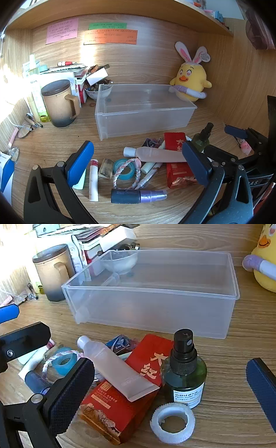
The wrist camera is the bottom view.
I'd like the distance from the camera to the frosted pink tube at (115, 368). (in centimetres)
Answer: Approx. 19.2 cm.
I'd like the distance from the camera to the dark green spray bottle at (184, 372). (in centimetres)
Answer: Approx. 13.9 cm.
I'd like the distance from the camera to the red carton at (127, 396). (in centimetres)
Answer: Approx. 15.4 cm.
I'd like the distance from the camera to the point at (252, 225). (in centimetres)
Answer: Approx. 29.4 cm.
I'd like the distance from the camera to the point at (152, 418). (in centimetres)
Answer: Approx. 15.1 cm.
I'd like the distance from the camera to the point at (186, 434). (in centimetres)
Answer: Approx. 13.7 cm.
